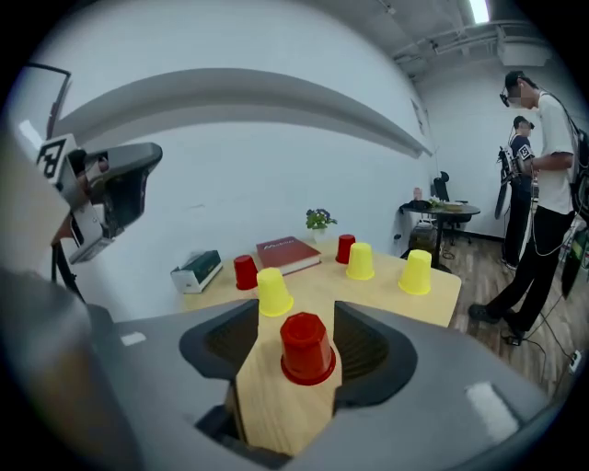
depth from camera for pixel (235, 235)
It's 21.8in away.
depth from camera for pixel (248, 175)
It's 21.5in away.
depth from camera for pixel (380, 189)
It's 41.1in away.
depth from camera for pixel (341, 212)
It's 33.0in away.
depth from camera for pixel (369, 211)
It's 39.0in away.
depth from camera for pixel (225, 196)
It's 20.3in away.
